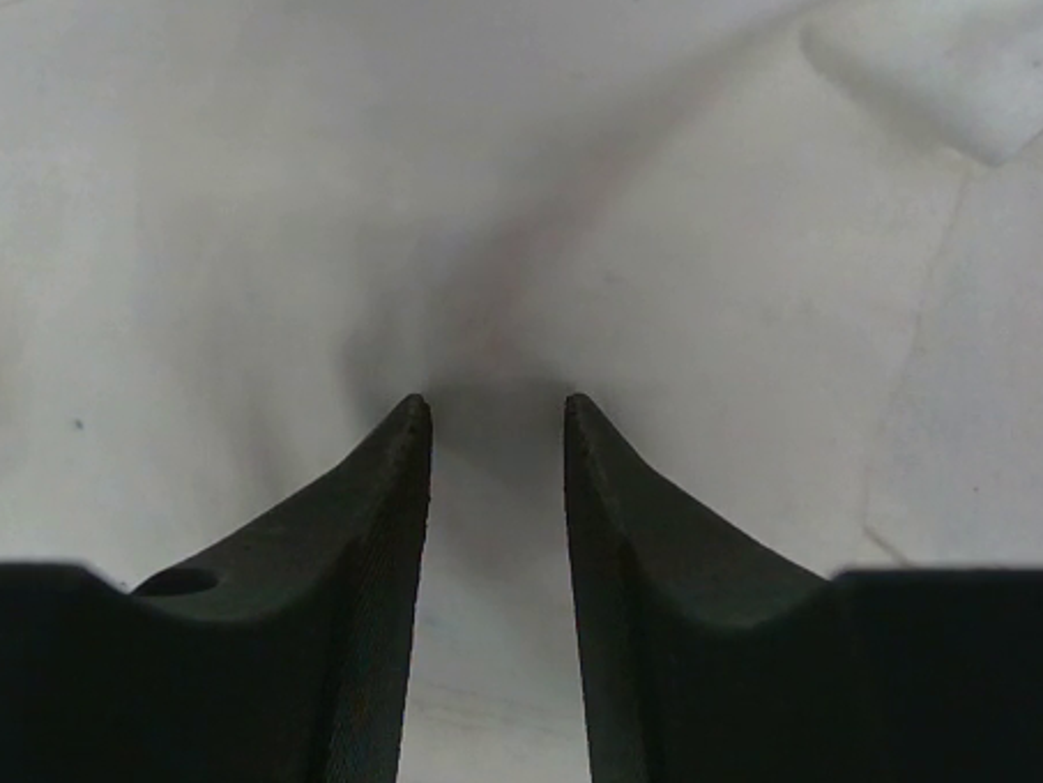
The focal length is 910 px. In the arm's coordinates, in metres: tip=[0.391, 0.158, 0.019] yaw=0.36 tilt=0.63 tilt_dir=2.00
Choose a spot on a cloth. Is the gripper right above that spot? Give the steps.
Cloth: at (238, 93)
Spot straight below the gripper: (497, 401)
Gap right in the image ~ -0.040 m
Gap up in the image ~ 0.052 m
Image right, in the arm's axes = (cos(yaw), sin(yaw)) = (cos(0.36), sin(0.36)) = (0.936, 0.352)
Image up, in the arm's axes = (-sin(yaw), cos(yaw)) = (-0.352, 0.936)
Move = gap right * image right + gap up * image up = -0.040 * (0.936, 0.352) + 0.052 * (-0.352, 0.936) = (-0.056, 0.035) m
New position = tip + move = (0.391, 0.158) + (-0.056, 0.035) = (0.335, 0.193) m
Length of the move = sqrt((-0.056)**2 + 0.035**2) = 0.066 m
Lined up (within 0.02 m)? 0.066 >= 0.02, so no
